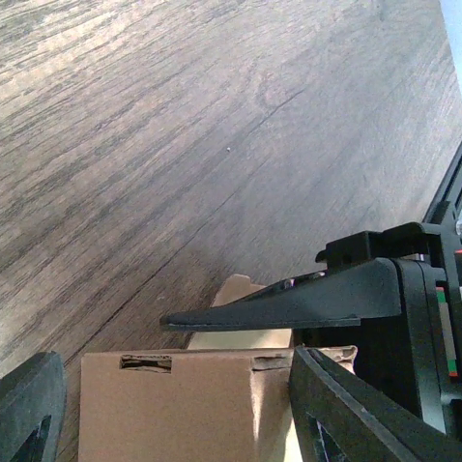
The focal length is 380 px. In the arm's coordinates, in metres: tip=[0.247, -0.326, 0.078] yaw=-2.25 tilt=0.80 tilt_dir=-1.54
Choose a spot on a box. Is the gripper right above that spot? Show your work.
Box: pixel (202, 406)
Going straight down, the gripper lands at: (68, 330)
Gap right in the image ≈ 0.006 m
Gap up in the image ≈ -0.009 m
Image right, in the arm's axes = (cos(yaw), sin(yaw)) = (cos(-2.25), sin(-2.25)) = (-0.628, -0.778)
Image up, in the arm's axes = (-sin(yaw), cos(yaw)) = (0.778, -0.628)
Move = gap right × image right + gap up × image up = 0.006 × (-0.628, -0.778) + (-0.009) × (0.778, -0.628) = (-0.011, 0.001) m
New position = tip + move = (0.247, -0.326) + (-0.011, 0.001) = (0.236, -0.325) m
Distance to move = √((-0.011)² + 0.001²) = 0.011 m
Lined up (within 0.02 m)? 0.011 < 0.02, so yes
